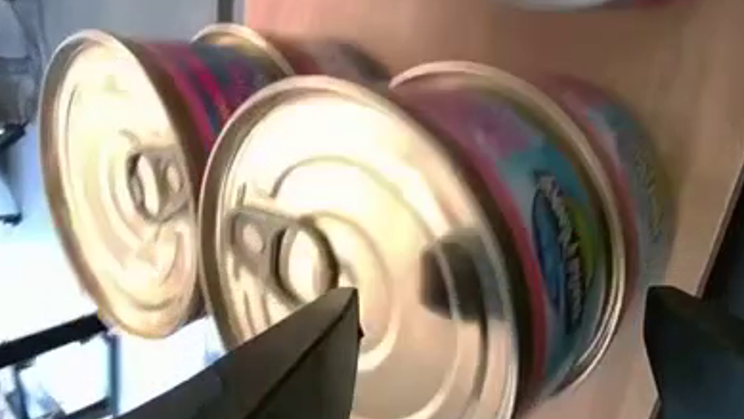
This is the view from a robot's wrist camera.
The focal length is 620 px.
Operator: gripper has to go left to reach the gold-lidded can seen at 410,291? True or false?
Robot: True.
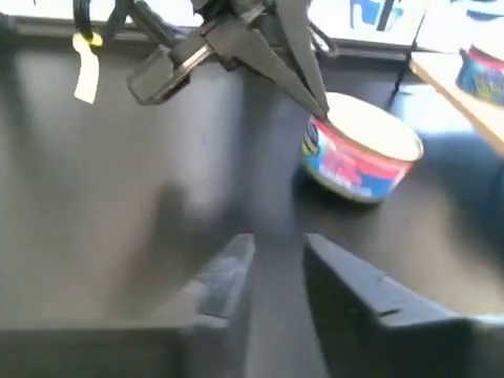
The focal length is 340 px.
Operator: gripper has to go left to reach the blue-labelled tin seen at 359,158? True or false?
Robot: False.
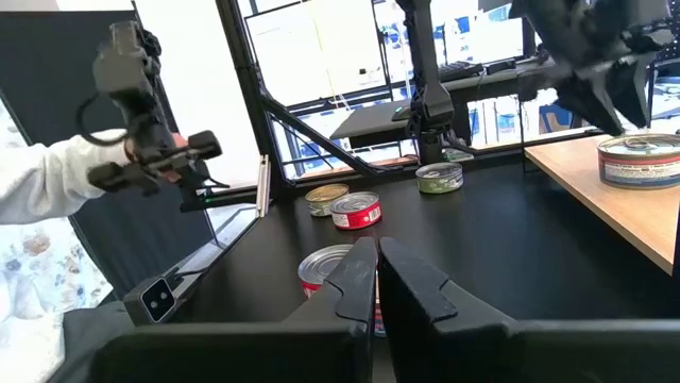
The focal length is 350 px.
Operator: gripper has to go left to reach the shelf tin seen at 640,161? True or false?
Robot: False.
